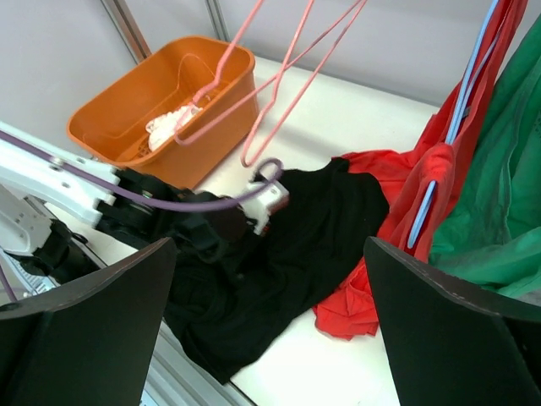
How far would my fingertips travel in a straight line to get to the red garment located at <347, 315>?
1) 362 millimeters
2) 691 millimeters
1
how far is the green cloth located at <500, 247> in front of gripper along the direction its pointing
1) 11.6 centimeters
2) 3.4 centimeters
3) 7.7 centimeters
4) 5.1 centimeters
3
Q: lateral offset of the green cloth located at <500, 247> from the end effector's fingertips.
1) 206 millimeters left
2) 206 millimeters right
2
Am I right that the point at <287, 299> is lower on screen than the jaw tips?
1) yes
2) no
1
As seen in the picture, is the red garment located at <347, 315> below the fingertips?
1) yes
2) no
1
